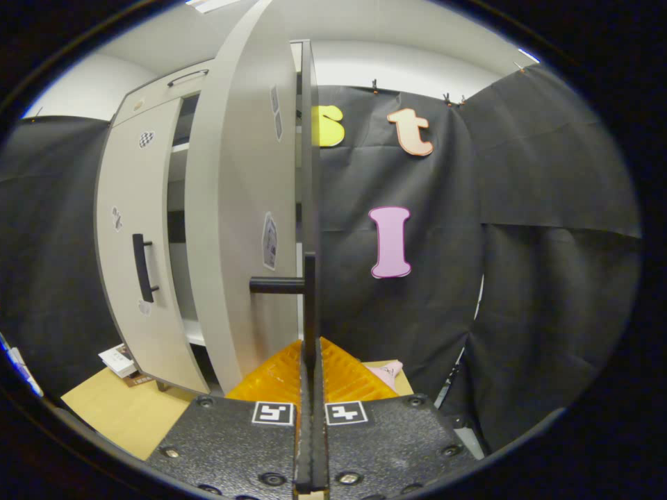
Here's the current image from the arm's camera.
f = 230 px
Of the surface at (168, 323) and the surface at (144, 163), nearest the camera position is the surface at (144, 163).
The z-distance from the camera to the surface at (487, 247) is 82.8cm.
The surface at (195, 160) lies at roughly 7.0cm from the camera.
